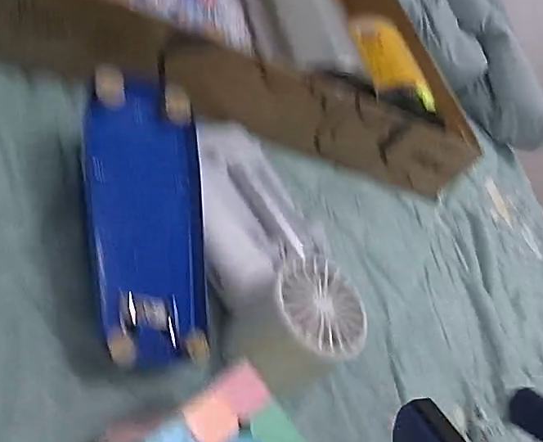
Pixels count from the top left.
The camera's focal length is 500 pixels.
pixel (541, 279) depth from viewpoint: 57.7 cm
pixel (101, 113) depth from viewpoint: 21.8 cm
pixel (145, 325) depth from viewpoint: 20.2 cm
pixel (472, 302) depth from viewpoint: 42.0 cm
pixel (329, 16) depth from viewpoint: 35.7 cm
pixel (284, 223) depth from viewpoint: 29.3 cm
